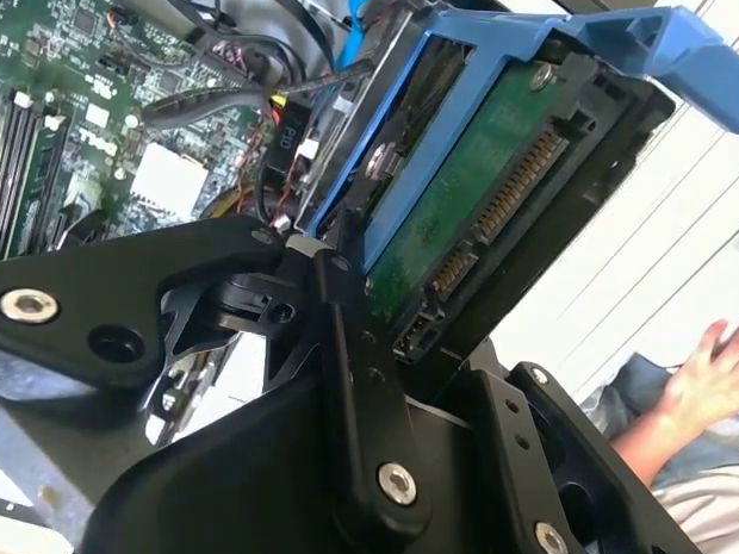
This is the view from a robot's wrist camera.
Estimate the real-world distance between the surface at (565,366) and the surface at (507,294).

Around 41 cm.

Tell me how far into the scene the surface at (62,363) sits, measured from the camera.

Around 6 cm.

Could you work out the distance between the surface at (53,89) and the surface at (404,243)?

Around 31 cm.

